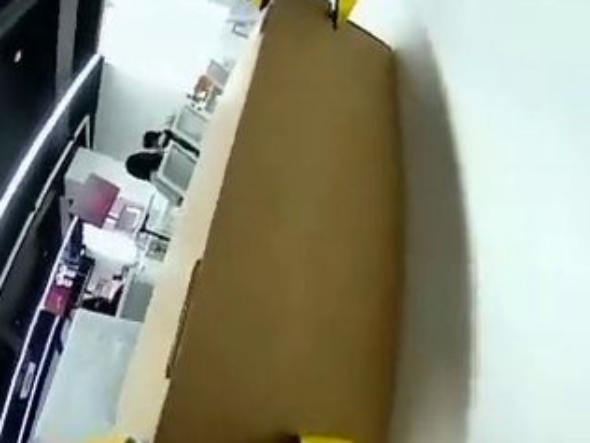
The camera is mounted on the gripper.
Has the long brown cardboard shoe box at (297, 266) got more than 0.06m of space between it and the camera? Yes.
please estimate depth for the point at (182, 137)
Reply in plain English. 3.21m, roughly.
Of the two, the point at (213, 43) and the point at (353, 191), which is closest to the camera? Reply in plain English. the point at (353, 191)
At what distance from the camera does the point at (346, 318) appear? Reply in plain English. Somewhere near 0.15m.
Need depth of the point at (15, 172) from the camera. Reply in plain English. Somewhere near 3.49m.
Is the distance from the camera to the point at (12, 200) greater than the distance to the point at (182, 51)? No.
